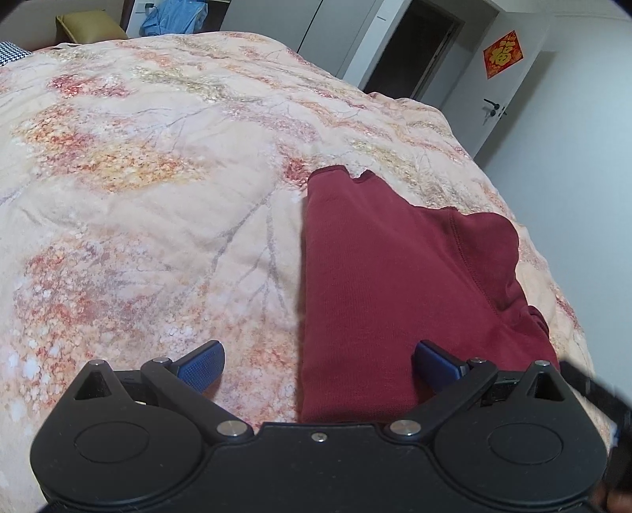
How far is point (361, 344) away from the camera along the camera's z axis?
14.8 centimetres

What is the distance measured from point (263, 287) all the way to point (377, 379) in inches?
4.50

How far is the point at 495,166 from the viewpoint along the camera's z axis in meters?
2.091

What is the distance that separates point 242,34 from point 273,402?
5.540 feet

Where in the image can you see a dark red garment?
[395,276]

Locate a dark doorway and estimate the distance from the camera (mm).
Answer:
[410, 47], 3119 mm

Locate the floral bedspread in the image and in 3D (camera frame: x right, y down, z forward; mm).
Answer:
(157,197), at (-141, -66, 223)

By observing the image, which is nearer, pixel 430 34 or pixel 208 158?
pixel 208 158

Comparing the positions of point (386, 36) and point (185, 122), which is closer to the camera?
point (185, 122)

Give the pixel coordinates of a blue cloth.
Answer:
(173, 19)

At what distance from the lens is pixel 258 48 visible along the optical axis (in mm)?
1108

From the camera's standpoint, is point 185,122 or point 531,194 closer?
point 185,122

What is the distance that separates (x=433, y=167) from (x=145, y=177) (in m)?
0.584

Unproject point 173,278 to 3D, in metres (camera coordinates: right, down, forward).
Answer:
(-0.098, 0.003, 0.181)

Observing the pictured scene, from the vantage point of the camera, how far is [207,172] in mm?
281

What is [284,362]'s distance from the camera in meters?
0.178

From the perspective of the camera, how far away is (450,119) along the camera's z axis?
227.2 cm

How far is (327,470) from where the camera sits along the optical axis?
49 millimetres

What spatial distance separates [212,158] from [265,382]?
0.845ft

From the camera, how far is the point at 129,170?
0.233 metres

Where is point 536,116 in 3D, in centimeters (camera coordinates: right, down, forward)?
(173.8, -127.3, 166.1)
